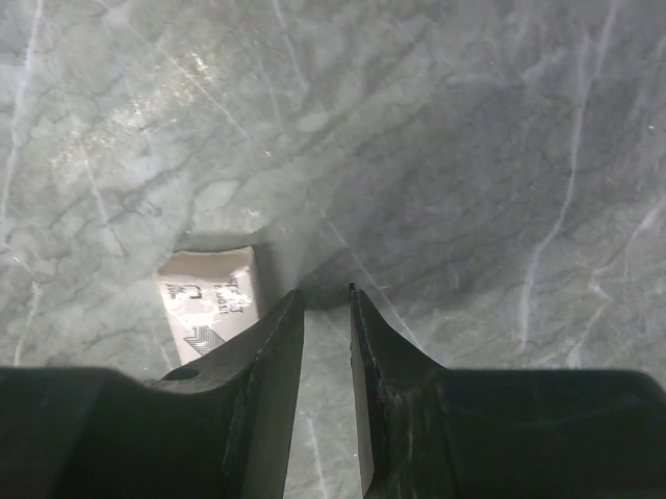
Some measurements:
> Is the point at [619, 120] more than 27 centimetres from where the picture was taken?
no
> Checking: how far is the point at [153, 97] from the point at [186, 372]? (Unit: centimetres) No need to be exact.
about 9 centimetres
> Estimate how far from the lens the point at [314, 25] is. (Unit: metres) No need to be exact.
about 0.11 metres
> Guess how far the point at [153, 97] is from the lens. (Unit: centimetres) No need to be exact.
about 12 centimetres
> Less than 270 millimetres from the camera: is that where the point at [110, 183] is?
yes
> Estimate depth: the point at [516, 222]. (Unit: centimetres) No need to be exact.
about 14 centimetres
